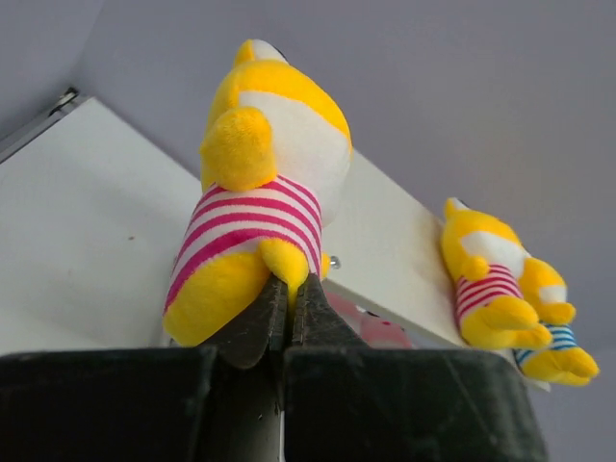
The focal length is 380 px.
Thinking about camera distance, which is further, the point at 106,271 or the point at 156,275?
the point at 156,275

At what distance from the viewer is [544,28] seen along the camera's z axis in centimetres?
46.5

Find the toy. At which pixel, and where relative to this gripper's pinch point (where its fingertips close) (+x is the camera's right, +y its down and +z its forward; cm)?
[261,221], offset (-1.3, -2.2, -0.8)

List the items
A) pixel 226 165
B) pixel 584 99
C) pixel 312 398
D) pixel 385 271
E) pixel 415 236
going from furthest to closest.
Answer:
pixel 584 99
pixel 415 236
pixel 385 271
pixel 226 165
pixel 312 398

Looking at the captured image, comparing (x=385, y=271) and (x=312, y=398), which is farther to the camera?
(x=385, y=271)

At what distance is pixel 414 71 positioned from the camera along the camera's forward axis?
0.526 meters

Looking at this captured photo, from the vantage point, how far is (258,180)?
15.6cm

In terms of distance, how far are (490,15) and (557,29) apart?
85 millimetres

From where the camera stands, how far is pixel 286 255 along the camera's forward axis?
0.425 feet

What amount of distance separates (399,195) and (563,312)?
0.885 ft

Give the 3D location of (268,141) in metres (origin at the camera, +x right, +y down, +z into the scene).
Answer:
(-0.017, -0.038, 0.153)

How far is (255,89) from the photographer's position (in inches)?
7.00

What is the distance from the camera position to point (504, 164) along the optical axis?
59.9 cm

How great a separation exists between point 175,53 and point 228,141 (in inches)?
20.13

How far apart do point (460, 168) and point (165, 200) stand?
502 millimetres

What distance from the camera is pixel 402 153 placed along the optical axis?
0.618m

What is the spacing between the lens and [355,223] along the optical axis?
372 mm

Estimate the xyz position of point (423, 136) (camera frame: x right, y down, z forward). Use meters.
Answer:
(0.178, -0.158, 0.591)
